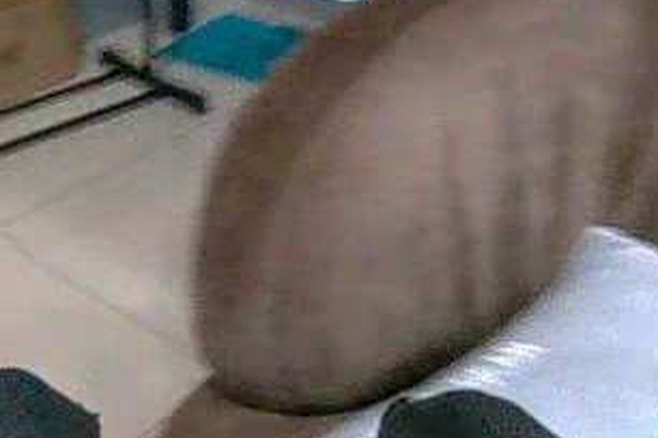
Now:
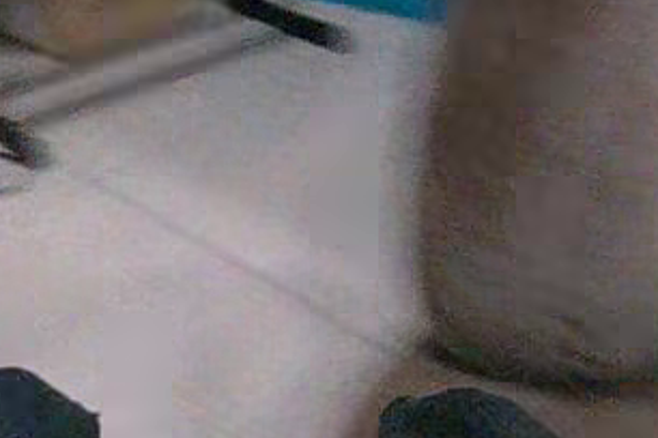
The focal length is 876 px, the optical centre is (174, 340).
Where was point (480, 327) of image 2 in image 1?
[240, 380]
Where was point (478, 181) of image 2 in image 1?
[230, 296]
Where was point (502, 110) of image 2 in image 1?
[240, 257]
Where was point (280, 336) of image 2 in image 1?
[141, 364]
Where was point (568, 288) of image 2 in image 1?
[285, 359]
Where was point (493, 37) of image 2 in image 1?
[234, 214]
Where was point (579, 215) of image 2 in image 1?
[286, 318]
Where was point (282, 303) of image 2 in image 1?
[143, 337]
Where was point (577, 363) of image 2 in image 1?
[297, 402]
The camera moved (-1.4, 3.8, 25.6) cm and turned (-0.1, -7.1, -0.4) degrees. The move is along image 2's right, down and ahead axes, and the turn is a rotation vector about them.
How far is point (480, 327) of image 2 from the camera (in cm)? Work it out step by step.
Same point in image 1: (240, 380)
Lens distortion: small
Without the rotation = (240, 380) rotated by (0.1, 7.1, 0.4) degrees = (350, 380)
Disparity in x = 350 - 480 = -130 px
Pixels from centre = 350 - 174 = 176 px
Depth = (focal length * move right - pixels from centre * move ahead) / disparity = (876 * (-1.4) - 176 * 25.6) / (-130) = (-1226.4 - 4505.6) / (-130) = -5732 / (-130) = 44.1 cm
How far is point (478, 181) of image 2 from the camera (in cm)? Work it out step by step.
Same point in image 1: (230, 296)
Lens distortion: small
Without the rotation = (230, 296) rotated by (0.1, 7.1, 0.4) degrees = (341, 295)
Disparity in x = 341 - 478 = -137 px
Pixels from centre = 341 - 174 = 167 px
Depth = (focal length * move right - pixels from centre * move ahead) / disparity = (876 * (-1.4) - 167 * 25.6) / (-137) = (-1226.4 - 4275.2) / (-137) = -5501.6 / (-137) = 40.2 cm
